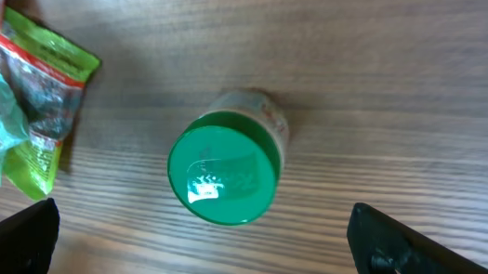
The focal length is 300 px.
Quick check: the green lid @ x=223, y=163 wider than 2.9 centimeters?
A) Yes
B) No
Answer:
A) Yes
